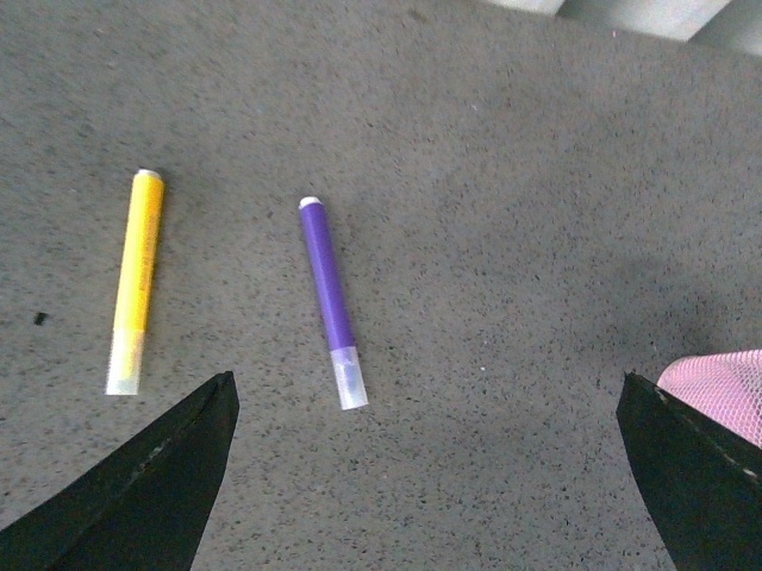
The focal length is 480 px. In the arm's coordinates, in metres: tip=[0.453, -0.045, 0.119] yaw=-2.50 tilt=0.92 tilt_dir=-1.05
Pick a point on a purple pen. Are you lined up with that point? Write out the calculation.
Purple pen: pixel (339, 338)
Spot straight below the gripper: (341, 448)
Offset right in the image ≈ -0.004 m
Offset up in the image ≈ 0.059 m
Image right, in the arm's axes = (cos(yaw), sin(yaw)) = (cos(-2.50), sin(-2.50)) = (-0.801, -0.598)
Image up, in the arm's axes = (-sin(yaw), cos(yaw)) = (0.598, -0.801)
Move = offset right × image right + offset up × image up = -0.004 × (-0.801, -0.598) + 0.059 × (0.598, -0.801) = (0.038, -0.045) m
Target = tip + move = (0.453, -0.045) + (0.038, -0.045) = (0.491, -0.090) m
Length of the move = √(0.038² + (-0.045)²) = 0.059 m
Lined up (within 0.02 m)? 0.059 ≥ 0.02, so no
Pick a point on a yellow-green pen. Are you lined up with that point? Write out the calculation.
Yellow-green pen: pixel (131, 318)
Spot straight below the gripper: (341, 448)
Offset right in the image ≈ -0.119 m
Offset up in the image ≈ 0.063 m
Image right, in the arm's axes = (cos(yaw), sin(yaw)) = (cos(-2.50), sin(-2.50)) = (-0.801, -0.598)
Image up, in the arm's axes = (-sin(yaw), cos(yaw)) = (0.598, -0.801)
Move = offset right × image right + offset up × image up = -0.119 × (-0.801, -0.598) + 0.063 × (0.598, -0.801) = (0.133, 0.021) m
Target = tip + move = (0.453, -0.045) + (0.133, 0.021) = (0.586, -0.024) m
Length of the move = √(0.133² + 0.021²) = 0.135 m
Lined up (within 0.02 m)? 0.135 ≥ 0.02, so no
